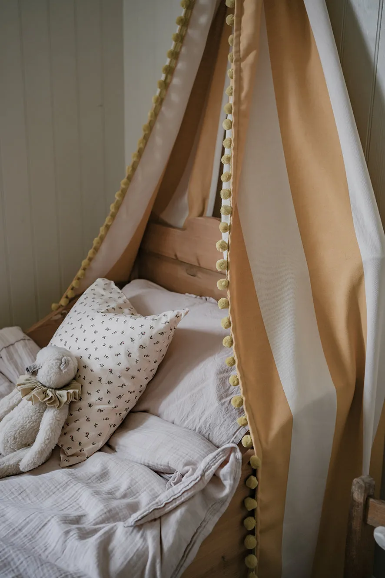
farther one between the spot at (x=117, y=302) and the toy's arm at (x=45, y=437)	the spot at (x=117, y=302)
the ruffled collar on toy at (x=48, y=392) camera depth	159.9 cm
